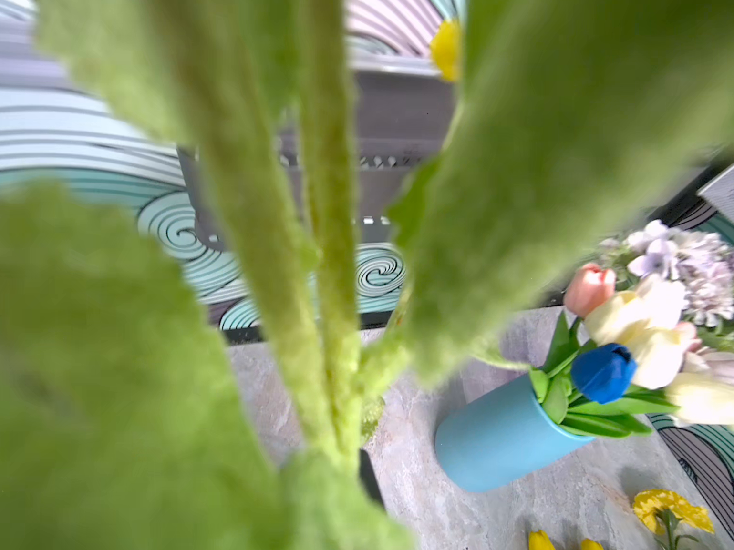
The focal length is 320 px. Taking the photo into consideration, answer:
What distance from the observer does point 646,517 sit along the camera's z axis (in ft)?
1.59

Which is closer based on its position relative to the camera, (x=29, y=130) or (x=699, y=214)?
(x=29, y=130)

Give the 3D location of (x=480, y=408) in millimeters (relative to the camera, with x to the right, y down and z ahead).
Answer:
(135, 152, 399)

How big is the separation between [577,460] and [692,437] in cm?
24.4

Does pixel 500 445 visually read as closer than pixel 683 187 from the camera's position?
Yes

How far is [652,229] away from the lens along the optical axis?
0.34 m

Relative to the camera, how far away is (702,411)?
0.25 metres

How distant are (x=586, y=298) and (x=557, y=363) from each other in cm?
6.2

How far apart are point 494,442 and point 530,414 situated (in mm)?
71

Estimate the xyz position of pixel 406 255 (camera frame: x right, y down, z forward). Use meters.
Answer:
(0.010, -0.005, 0.088)

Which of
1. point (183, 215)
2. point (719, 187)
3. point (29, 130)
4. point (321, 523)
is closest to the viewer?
point (321, 523)

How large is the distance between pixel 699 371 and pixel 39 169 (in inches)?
23.04

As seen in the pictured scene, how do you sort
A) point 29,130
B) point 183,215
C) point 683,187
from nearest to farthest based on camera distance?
point 29,130 < point 183,215 < point 683,187

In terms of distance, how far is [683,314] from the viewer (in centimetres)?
33.2

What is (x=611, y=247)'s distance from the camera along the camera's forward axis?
35.9cm

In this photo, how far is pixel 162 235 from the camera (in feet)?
1.22

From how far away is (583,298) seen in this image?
292 millimetres

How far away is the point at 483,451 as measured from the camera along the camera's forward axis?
1.281 ft

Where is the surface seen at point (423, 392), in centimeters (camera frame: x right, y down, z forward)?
(9.0, 18.0, 53.0)

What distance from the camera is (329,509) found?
0.224ft

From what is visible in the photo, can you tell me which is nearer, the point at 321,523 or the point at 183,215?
the point at 321,523

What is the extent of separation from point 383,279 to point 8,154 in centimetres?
47.2

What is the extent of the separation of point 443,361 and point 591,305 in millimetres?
264
